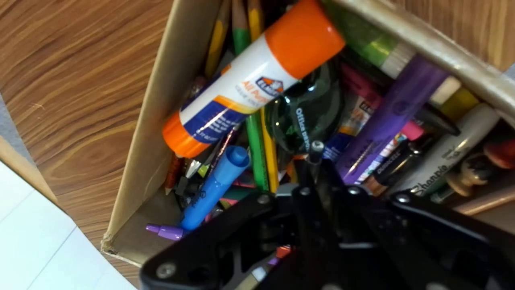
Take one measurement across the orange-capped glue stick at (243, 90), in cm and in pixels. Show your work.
Physical span ≈ 9.8 cm
Edges: (173, 151), (327, 19)
Apparent span = √((327 - 173)² + (151 - 19)²) = 203 px
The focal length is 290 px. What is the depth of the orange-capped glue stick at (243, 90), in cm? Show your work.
Distance from the camera = focal length × physical span / apparent span = 290 × 9.8 / 203 = 14.0 cm
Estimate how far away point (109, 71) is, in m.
0.257
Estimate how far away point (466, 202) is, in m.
0.179
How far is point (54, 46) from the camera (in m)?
0.253
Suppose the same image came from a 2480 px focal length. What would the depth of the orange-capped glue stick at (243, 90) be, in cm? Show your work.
Distance from the camera = focal length × physical span / apparent span = 2480 × 9.8 / 203 = 119.7 cm
